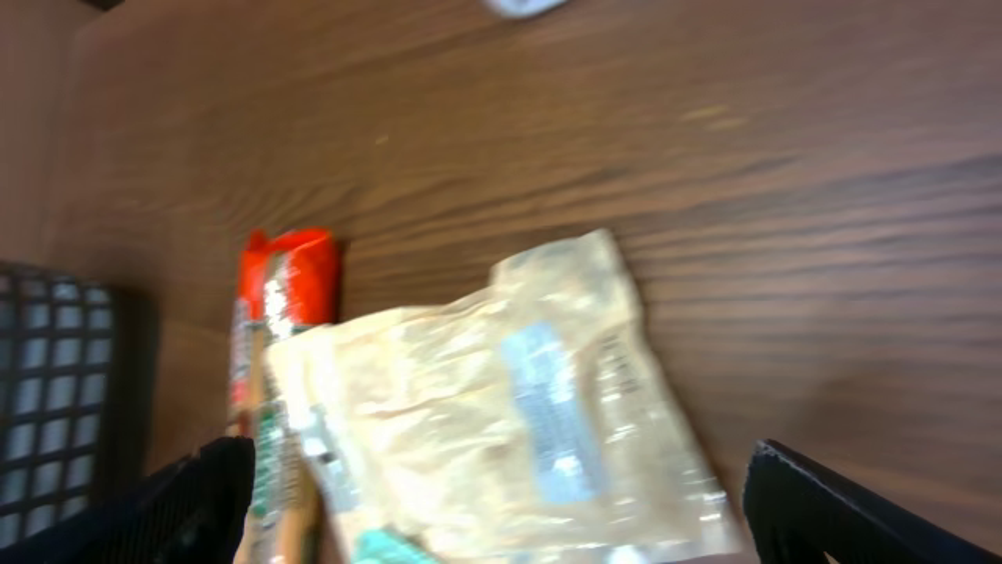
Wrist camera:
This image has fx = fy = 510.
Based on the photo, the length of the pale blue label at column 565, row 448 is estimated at 8.0 cm.
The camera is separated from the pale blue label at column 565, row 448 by 22.1 cm.
